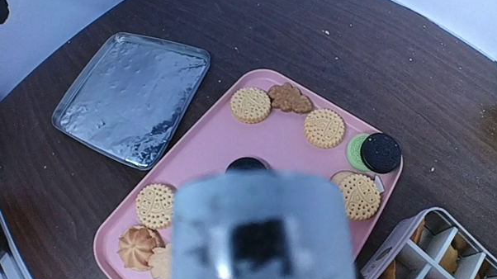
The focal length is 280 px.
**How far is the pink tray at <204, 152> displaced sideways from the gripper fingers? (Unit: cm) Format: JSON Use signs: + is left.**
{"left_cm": 7.3}

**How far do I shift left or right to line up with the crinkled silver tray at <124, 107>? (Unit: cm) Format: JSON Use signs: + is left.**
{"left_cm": 19.0}

